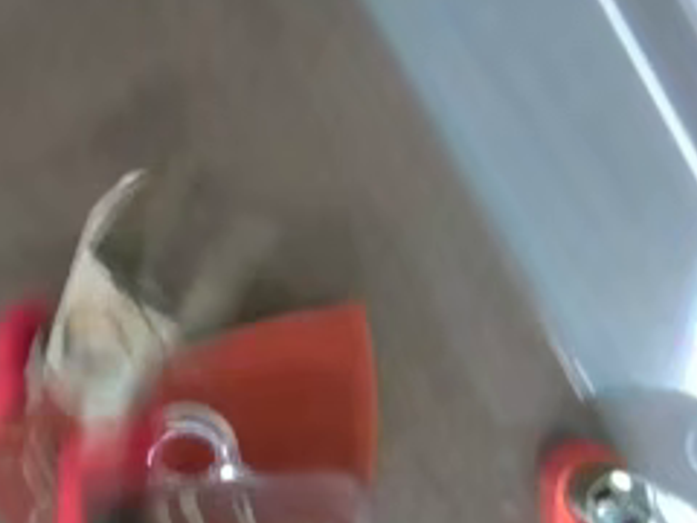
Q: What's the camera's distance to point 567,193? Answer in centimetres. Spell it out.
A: Twenty-four centimetres.
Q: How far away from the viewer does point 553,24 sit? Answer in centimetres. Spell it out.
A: Twenty-four centimetres.
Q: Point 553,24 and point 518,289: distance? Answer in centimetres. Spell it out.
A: Six centimetres.
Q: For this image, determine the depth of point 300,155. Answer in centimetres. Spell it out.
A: Twenty-three centimetres.
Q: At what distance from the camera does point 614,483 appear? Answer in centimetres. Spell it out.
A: Twenty-four centimetres.
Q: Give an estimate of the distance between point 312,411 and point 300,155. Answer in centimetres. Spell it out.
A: Six centimetres.
